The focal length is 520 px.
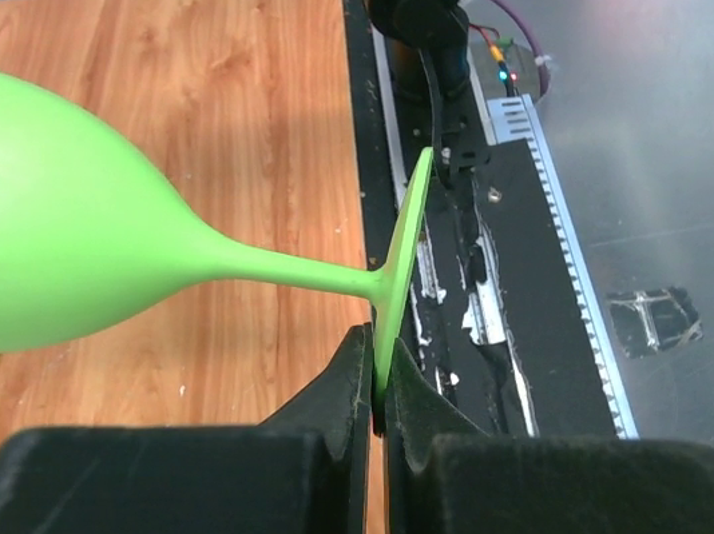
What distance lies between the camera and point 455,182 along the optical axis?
0.416 meters

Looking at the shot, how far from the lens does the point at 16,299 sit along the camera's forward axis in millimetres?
121

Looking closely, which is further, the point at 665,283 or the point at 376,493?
the point at 665,283

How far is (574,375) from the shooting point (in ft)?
1.103

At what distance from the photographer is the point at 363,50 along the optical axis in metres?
0.508

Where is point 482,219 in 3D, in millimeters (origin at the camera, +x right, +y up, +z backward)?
(96, 36, -399)

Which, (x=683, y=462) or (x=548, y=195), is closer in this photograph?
(x=683, y=462)

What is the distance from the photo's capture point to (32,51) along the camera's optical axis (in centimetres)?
56.3

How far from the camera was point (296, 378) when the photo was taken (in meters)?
0.363

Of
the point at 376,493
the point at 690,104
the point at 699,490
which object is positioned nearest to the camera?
the point at 699,490

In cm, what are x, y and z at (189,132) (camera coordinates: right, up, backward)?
(-15.2, 12.2, -48.2)

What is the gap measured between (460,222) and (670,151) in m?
0.181

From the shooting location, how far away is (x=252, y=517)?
0.031 m

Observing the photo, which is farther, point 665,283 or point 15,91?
point 665,283

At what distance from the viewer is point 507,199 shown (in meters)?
0.404

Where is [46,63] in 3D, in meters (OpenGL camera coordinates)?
(-0.319, 0.210, -0.551)

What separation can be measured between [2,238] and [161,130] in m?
0.404

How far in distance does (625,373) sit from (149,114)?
1.508 ft

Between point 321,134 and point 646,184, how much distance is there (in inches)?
10.62

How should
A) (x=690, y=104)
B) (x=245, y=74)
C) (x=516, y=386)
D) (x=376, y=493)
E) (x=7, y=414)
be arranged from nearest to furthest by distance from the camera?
(x=376, y=493), (x=516, y=386), (x=7, y=414), (x=690, y=104), (x=245, y=74)

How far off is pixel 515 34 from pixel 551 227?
0.216 m

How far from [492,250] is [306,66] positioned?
0.261 metres

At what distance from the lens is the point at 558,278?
0.368 meters
